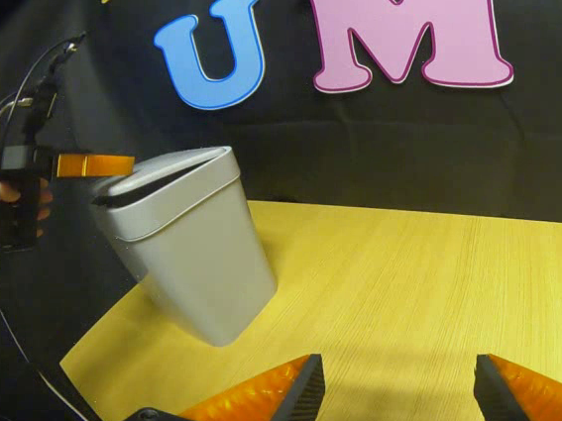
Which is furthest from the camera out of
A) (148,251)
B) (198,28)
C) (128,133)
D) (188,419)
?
(128,133)

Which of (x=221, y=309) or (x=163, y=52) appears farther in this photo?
(x=163, y=52)

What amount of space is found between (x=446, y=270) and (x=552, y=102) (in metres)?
0.41

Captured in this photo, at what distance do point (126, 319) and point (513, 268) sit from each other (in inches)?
33.85

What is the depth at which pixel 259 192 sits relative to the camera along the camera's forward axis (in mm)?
913

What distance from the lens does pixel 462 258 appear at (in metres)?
0.51

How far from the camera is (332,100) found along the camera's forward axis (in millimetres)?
604

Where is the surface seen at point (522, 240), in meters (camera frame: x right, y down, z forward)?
(0.473, 0.061, 0.492)

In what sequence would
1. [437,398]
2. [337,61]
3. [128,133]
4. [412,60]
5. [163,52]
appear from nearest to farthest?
1. [437,398]
2. [412,60]
3. [337,61]
4. [163,52]
5. [128,133]

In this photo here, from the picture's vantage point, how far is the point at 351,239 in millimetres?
675

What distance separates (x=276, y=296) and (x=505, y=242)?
475 mm

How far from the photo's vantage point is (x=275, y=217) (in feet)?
2.83

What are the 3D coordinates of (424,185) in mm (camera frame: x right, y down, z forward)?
(304, -65, 628)

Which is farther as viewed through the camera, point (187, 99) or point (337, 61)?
point (187, 99)

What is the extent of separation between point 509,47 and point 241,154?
0.67 metres

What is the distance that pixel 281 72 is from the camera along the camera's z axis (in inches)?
24.28

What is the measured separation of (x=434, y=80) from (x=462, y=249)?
1.222 ft

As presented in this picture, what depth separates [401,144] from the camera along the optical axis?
59.0cm

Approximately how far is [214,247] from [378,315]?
28.4 centimetres

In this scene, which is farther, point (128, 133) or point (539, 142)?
point (128, 133)

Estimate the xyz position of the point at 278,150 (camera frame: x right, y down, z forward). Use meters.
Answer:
(-0.013, -0.165, 0.765)

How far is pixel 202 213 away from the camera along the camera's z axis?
444 mm

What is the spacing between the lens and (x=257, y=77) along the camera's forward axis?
644 millimetres
